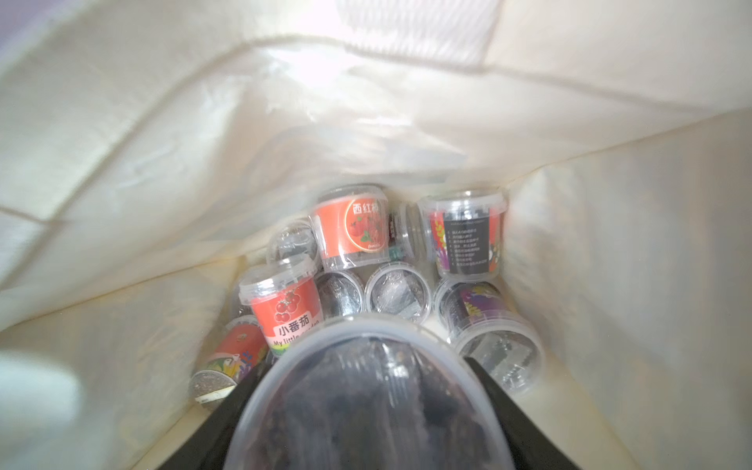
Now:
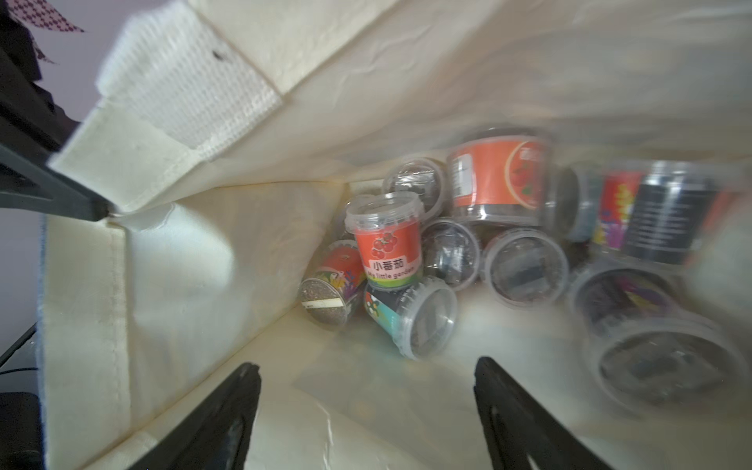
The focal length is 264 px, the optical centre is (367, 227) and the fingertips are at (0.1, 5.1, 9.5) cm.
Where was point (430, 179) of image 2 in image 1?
[309, 237]
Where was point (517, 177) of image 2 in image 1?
[354, 229]
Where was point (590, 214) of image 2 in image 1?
[432, 240]
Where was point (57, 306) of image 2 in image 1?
out of view
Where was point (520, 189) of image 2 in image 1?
[359, 238]
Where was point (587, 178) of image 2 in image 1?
[423, 212]
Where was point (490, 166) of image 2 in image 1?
[333, 224]
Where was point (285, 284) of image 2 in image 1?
[166, 387]
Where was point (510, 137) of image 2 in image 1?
[341, 198]
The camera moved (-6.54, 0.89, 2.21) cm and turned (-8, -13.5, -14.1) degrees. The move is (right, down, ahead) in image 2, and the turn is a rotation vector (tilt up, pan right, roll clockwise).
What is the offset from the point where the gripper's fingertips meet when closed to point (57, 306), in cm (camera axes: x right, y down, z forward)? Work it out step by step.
In image 1: out of view, so can't triangulate
Depth ≈ 12.2 cm
Right of the camera ≈ -14.4 cm
Down from the camera ≈ 3.4 cm
Offset = (right, down, depth) - fingertips = (-14.4, 3.4, 12.2) - (0.1, 5.1, 9.5) = (-14.5, -1.7, 2.7) cm
Would closing now pinch that exact spot? no
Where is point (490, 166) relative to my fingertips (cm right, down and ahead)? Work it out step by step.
In image 1: (333, 224)
Lens distortion: small
Without the rotation = (333, 224) rotated by (8, 13.5, 14.1) degrees = (401, 186)
Disparity in x = 401 - 490 = -89 px
Pixels from centre = 401 - 367 = 34 px
Depth = (focal length × move right - pixels from centre × move ahead) / disparity = (264 × (-6.54) - 34 × 2.21) / (-89) = (-1726.56 - 75.14) / (-89) = -1801.7 / (-89) = 20.2 cm
Right of the camera ≈ 9.5 cm
Down from the camera ≈ -4.4 cm
Offset = (right, down, depth) - fingertips = (9.5, -4.4, 20.2) - (0.1, 5.1, 9.5) = (9.4, -9.5, 10.7) cm
Would closing now pinch that exact spot? no
